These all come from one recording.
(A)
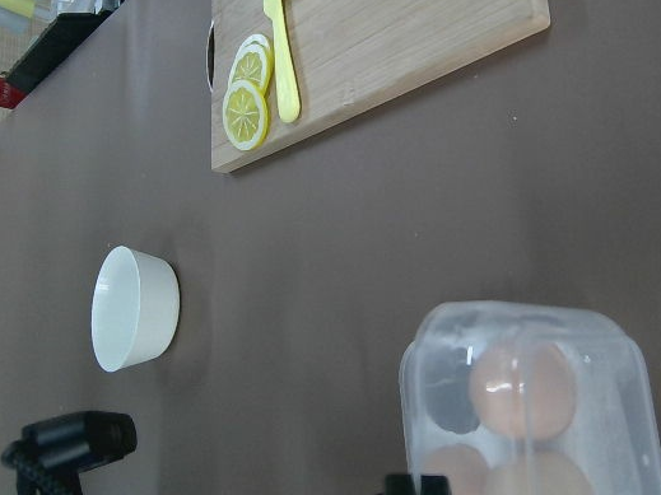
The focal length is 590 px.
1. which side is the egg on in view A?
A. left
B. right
B.
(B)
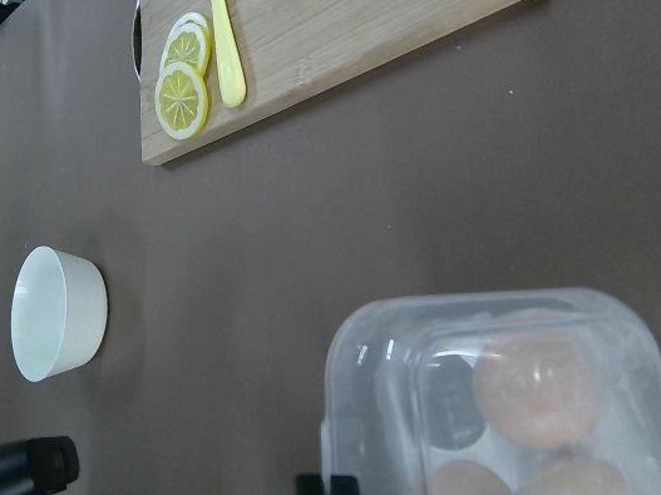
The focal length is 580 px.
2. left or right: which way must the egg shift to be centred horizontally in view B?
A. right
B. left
B.
